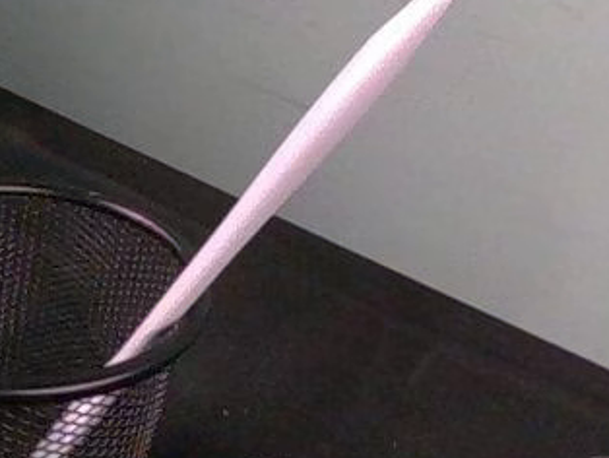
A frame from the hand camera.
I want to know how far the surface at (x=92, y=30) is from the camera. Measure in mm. I'd estimate 831 millimetres.
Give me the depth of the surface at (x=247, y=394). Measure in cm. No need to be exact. I'd say 34 centimetres.
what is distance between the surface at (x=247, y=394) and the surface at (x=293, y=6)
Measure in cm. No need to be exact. They're about 49 centimetres apart.
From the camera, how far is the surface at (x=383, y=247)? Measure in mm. Maybe 793 millimetres.
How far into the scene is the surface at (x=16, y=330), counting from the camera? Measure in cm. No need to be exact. Maybe 25 centimetres.
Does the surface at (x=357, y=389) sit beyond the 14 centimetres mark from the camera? Yep
